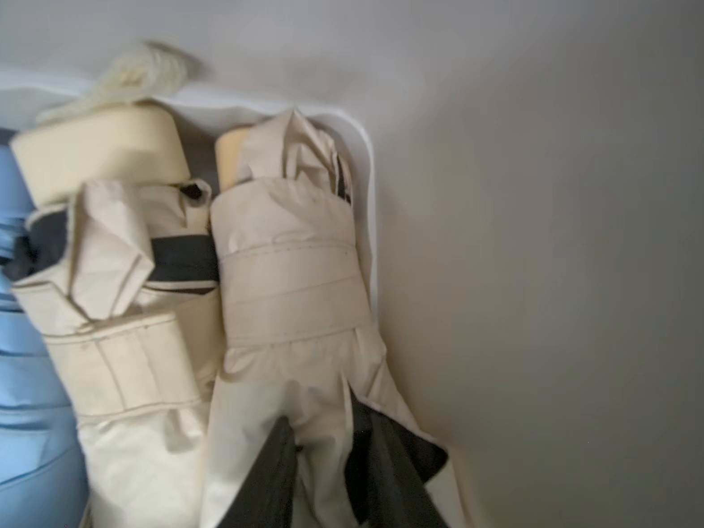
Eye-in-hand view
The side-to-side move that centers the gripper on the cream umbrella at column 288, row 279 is 16 mm left.
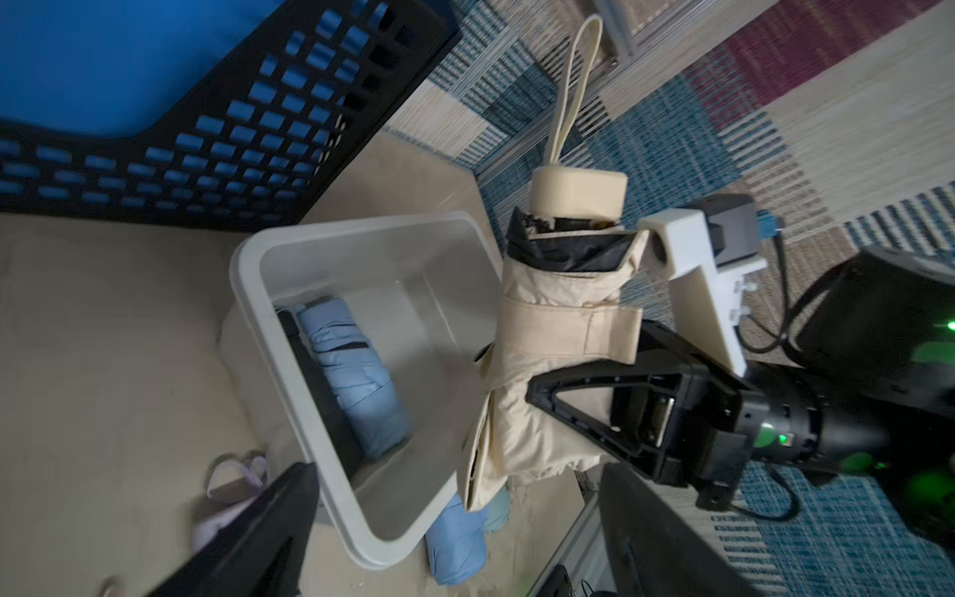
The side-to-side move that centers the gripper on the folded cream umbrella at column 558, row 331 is 52 mm right.
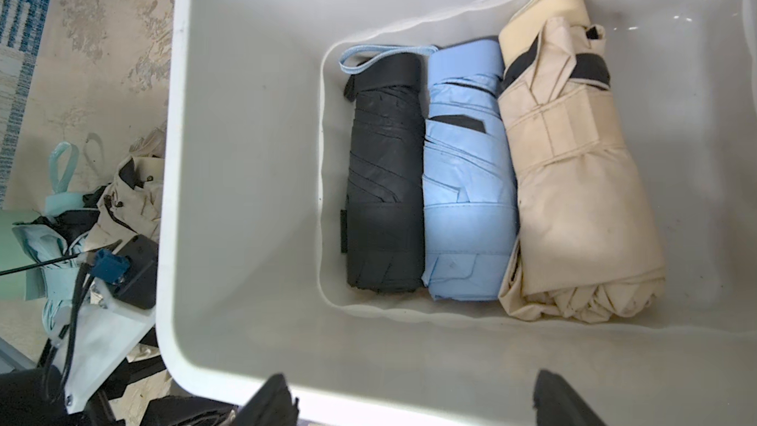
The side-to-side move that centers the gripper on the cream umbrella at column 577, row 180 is 85 mm right.
